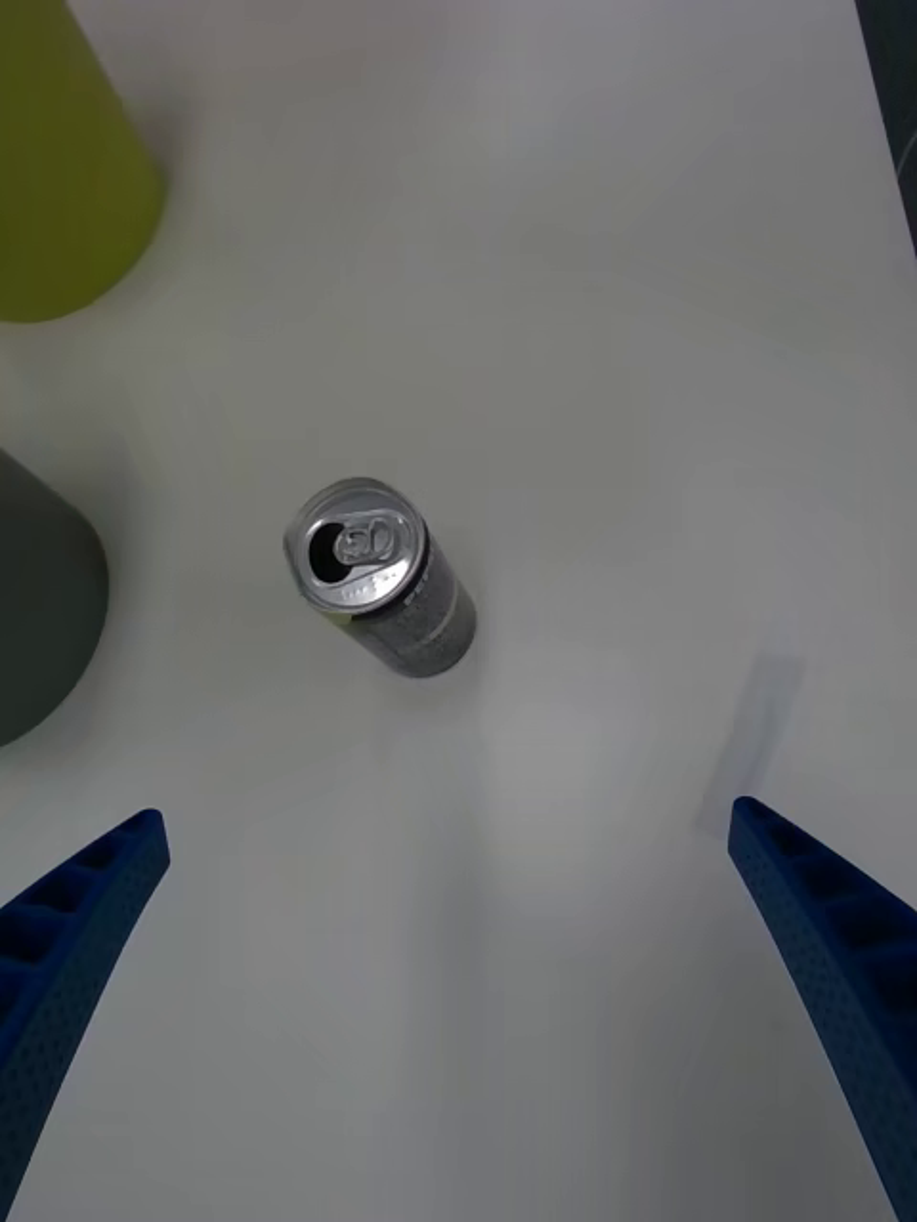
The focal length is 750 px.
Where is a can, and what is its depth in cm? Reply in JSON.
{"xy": [371, 562], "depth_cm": 26.5}
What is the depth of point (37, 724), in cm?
39.0
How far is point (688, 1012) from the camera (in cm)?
29.4
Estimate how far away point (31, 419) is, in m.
0.456
